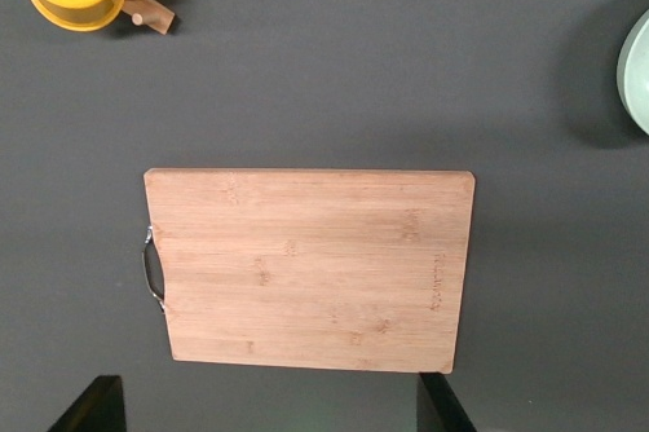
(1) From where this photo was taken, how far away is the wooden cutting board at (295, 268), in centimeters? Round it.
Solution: 54
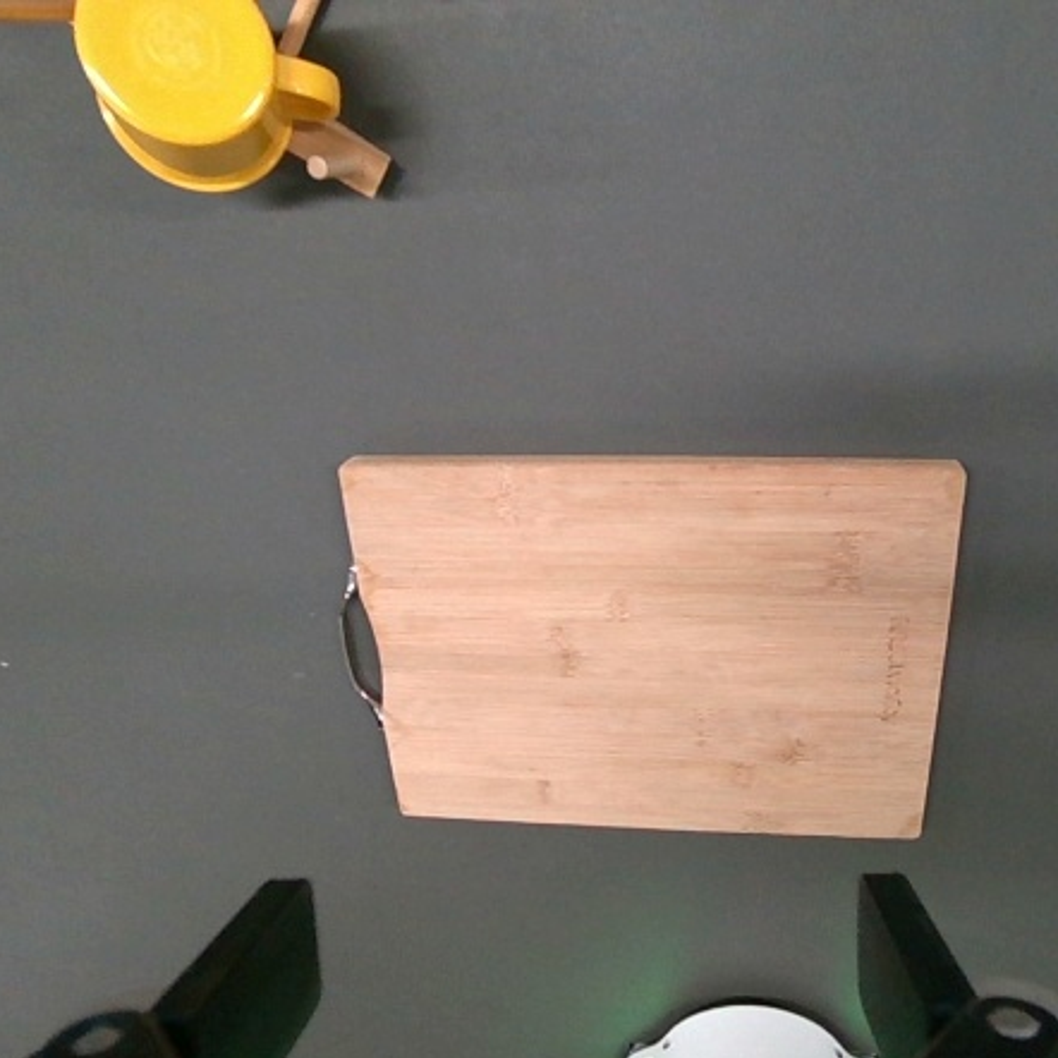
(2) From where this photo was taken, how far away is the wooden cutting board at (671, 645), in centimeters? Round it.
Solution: 53
